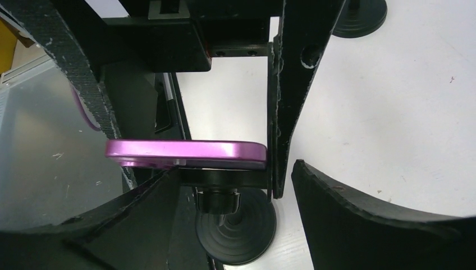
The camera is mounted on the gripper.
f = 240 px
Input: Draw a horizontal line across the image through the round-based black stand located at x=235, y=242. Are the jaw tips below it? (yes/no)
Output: No.
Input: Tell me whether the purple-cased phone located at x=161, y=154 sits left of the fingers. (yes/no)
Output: Yes.
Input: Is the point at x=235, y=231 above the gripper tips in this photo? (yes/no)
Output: No.
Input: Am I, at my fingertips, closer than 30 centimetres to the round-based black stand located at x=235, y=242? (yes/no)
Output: Yes.
